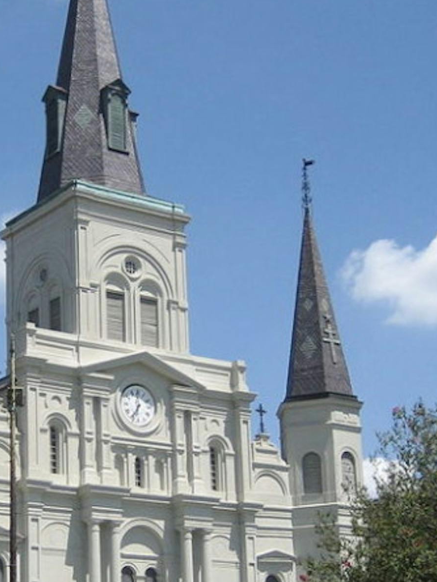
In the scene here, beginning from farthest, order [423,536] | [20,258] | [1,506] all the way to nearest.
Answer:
[20,258]
[1,506]
[423,536]

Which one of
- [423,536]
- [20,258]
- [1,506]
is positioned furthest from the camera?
[20,258]

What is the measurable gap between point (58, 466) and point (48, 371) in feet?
13.0

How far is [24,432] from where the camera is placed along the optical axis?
52599 mm

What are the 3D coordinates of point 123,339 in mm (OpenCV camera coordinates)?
(-4171, 2134, 57996)

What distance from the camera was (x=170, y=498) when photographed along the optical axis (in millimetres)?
55857

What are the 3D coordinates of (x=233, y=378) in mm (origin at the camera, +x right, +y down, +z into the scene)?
(690, 3965, 59891)

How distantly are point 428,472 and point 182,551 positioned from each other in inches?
1354

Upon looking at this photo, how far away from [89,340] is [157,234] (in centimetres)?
677

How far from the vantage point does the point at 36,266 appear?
60100 mm

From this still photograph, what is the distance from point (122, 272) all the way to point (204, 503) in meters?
10.9

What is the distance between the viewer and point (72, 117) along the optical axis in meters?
62.5

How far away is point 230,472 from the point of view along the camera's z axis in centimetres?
5876

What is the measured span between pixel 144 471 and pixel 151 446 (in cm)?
112

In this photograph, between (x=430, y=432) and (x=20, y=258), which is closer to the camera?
(x=430, y=432)

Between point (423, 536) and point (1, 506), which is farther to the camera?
point (1, 506)

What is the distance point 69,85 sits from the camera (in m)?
63.5

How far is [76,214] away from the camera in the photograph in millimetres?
58122

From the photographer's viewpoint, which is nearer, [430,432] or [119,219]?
[430,432]

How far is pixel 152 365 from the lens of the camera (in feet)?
187

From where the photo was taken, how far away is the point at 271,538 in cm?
5928

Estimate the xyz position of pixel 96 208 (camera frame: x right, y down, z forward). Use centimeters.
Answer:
(-542, -364, 5889)

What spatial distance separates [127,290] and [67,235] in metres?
3.59
